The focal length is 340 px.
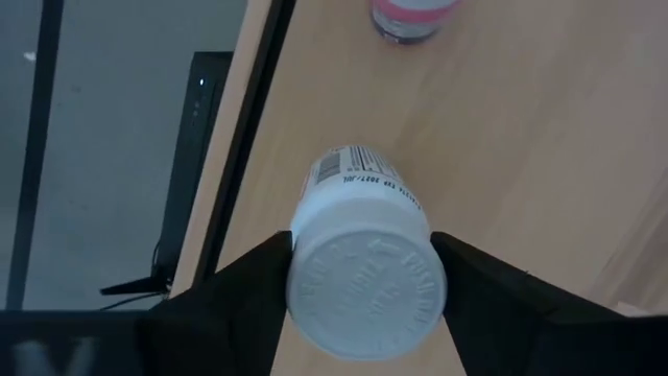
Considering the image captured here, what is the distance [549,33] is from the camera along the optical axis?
0.499ft

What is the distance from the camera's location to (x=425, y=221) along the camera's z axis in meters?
0.104

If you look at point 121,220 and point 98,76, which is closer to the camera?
point 98,76

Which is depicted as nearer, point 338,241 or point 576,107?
point 338,241

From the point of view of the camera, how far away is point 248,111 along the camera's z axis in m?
0.187

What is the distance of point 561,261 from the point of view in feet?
0.570

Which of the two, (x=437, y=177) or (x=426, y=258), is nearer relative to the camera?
(x=426, y=258)

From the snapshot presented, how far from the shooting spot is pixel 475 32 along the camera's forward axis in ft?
0.512

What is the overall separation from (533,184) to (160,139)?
1186 mm

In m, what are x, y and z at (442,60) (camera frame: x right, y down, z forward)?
(0.051, -0.063, 0.161)

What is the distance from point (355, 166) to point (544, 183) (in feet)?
0.349

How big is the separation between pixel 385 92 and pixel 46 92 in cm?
142.8

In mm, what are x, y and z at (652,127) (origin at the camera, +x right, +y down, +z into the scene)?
(147, -29, 155)

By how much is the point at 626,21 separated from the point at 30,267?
178.8 centimetres

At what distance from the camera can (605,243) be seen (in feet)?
0.554

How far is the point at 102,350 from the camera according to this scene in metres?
0.034

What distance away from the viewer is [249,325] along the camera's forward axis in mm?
66

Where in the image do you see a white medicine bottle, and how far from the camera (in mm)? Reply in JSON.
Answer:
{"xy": [364, 282], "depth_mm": 86}
